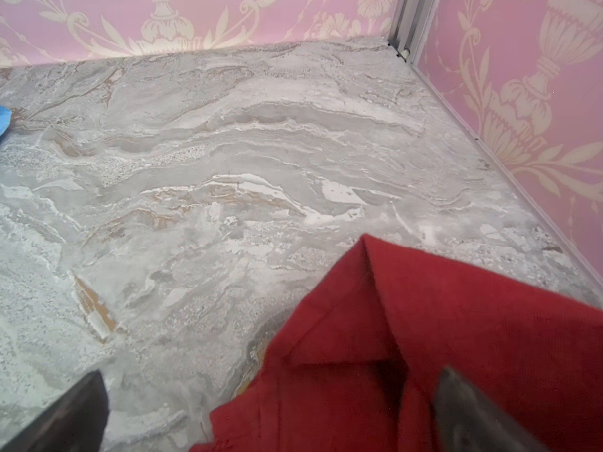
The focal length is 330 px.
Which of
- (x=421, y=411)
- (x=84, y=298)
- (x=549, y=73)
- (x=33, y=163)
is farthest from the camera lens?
(x=549, y=73)

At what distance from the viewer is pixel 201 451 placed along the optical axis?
15.7 centimetres

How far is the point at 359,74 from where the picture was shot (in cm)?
37.5

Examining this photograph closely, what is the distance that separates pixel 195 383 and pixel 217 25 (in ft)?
1.294

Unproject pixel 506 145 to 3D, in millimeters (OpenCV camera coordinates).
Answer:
(213, -81, 371)

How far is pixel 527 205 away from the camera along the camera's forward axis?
0.278 m

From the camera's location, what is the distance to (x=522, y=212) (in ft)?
0.898

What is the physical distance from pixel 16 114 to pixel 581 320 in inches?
16.75

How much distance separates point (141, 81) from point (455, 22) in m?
0.374

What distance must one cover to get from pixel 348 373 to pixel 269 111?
24.4 cm

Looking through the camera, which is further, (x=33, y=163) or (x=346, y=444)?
(x=33, y=163)

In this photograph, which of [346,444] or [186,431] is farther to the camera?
[186,431]

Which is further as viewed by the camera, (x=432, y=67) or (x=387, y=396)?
(x=432, y=67)

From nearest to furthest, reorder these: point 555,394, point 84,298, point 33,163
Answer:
point 555,394, point 84,298, point 33,163

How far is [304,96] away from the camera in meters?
0.344

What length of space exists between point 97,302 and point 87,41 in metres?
0.340

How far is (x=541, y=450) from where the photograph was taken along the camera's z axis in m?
0.073

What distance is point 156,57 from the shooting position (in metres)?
0.370

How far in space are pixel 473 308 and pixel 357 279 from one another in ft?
0.129

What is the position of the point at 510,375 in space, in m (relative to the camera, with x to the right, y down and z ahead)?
(0.066, 0.045, 0.119)

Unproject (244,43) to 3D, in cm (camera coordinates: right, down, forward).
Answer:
(-7.9, -23.3, 43.1)

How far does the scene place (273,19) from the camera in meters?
0.418

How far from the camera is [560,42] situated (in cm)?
30.0
